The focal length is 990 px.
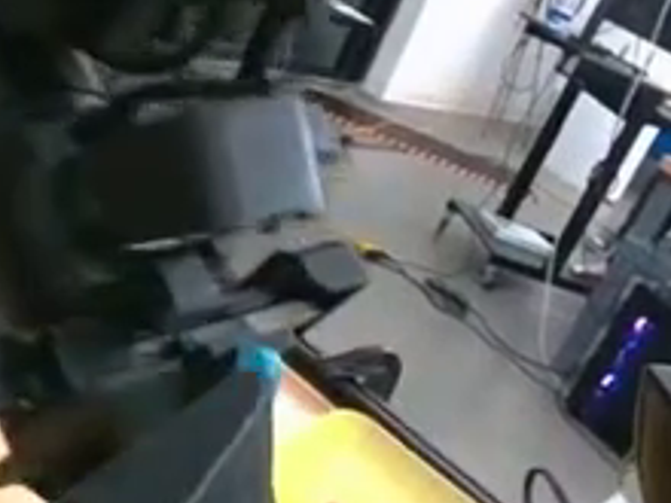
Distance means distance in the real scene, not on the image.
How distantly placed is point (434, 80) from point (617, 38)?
5.840 feet

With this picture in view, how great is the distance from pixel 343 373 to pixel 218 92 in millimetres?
495

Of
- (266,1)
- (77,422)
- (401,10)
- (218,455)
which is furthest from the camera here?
(401,10)

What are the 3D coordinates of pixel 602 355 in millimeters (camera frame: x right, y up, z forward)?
(846, -326, 3095)

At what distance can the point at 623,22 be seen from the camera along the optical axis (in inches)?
142.00

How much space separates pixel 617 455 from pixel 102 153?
9.747ft

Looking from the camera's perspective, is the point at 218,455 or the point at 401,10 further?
the point at 401,10

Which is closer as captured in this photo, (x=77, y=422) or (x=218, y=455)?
(x=218, y=455)

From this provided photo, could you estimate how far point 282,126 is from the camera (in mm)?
261

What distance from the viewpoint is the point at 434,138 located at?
16.522 ft

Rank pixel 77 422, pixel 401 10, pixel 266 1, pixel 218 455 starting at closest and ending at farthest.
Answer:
pixel 218 455, pixel 77 422, pixel 266 1, pixel 401 10

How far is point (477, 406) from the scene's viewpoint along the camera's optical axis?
2.90 meters

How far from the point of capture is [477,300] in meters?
3.66

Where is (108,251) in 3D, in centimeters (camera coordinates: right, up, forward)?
(-6.1, 0.0, 27.1)

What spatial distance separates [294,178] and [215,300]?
5.2 cm

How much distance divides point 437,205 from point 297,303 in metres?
4.16

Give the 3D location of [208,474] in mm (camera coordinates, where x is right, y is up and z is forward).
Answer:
(-10, -18, 79)

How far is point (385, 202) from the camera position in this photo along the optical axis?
4221 millimetres

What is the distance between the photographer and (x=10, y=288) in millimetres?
272

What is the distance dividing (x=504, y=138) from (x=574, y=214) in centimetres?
143.3

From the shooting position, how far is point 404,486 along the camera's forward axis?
61.1 cm

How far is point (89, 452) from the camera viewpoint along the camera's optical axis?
25.4cm

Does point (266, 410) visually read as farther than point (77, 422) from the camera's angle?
No
